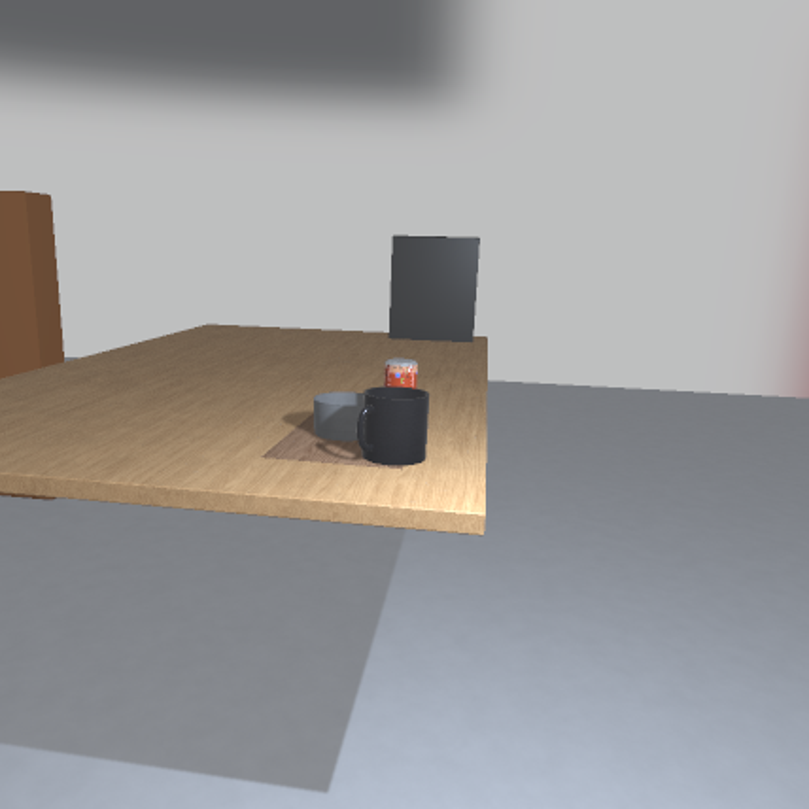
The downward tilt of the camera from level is 12 degrees.
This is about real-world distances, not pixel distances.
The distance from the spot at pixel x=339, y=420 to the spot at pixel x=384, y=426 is 148 millimetres.
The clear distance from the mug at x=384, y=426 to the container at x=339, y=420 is 53 millimetres.
